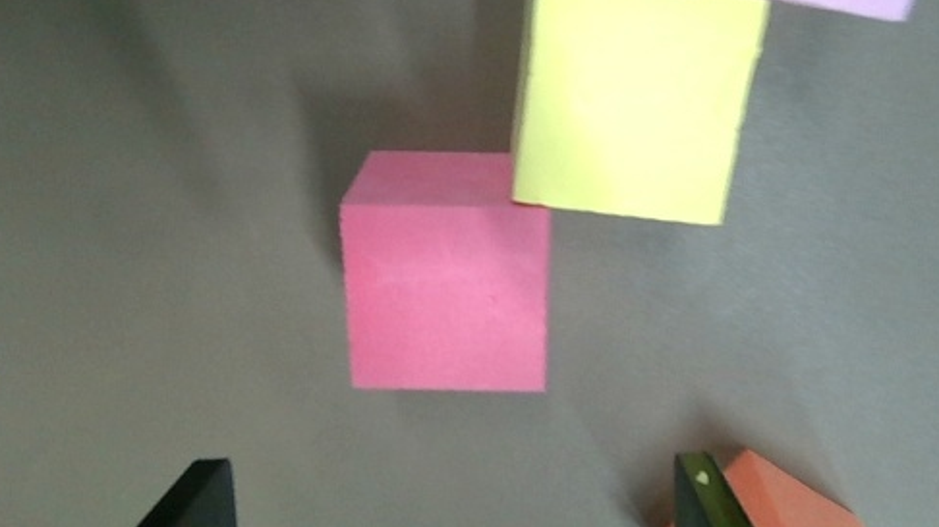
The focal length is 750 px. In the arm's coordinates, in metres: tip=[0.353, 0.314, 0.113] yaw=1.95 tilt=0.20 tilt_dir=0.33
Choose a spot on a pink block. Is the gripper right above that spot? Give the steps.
Pink block: pixel (447, 261)
Going straight down, the gripper lands at: (467, 333)
Error right in the picture ≈ -0.006 m
Error up in the picture ≈ 0.024 m
Picture right, in the arm's axes = (cos(yaw), sin(yaw)) = (cos(1.95), sin(1.95)) = (-0.370, 0.929)
Picture up, in the arm's axes = (-sin(yaw), cos(yaw)) = (-0.929, -0.370)
Move = error right · picture right + error up · picture up = -0.006 · (-0.370, 0.929) + 0.024 · (-0.929, -0.370) = (-0.020, -0.014) m
New position = tip + move = (0.353, 0.314) + (-0.020, -0.014) = (0.333, 0.300) m
Distance to move = √((-0.020)² + (-0.014)²) = 0.024 m
Lined up (within 0.02 m)? 0.024 ≥ 0.02, so no
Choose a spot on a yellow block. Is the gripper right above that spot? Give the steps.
Yellow block: pixel (636, 64)
Going straight down, the gripper lands at: (467, 333)
Error right in the picture ≈ 0.046 m
Error up in the picture ≈ 0.078 m
Picture right, in the arm's axes = (cos(yaw), sin(yaw)) = (cos(1.95), sin(1.95)) = (-0.370, 0.929)
Picture up, in the arm's axes = (-sin(yaw), cos(yaw)) = (-0.929, -0.370)
Move = error right · picture right + error up · picture up = 0.046 · (-0.370, 0.929) + 0.078 · (-0.929, -0.370) = (-0.089, 0.014) m
New position = tip + move = (0.353, 0.314) + (-0.089, 0.014) = (0.264, 0.328) m
Distance to move = √((-0.089)² + 0.014²) = 0.090 m
Lined up (within 0.02 m)? 0.090 ≥ 0.02, so no
